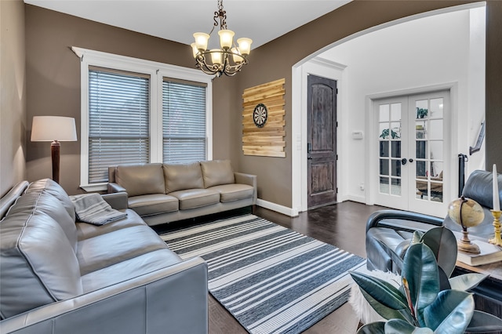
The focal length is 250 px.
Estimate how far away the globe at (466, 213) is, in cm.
127.3
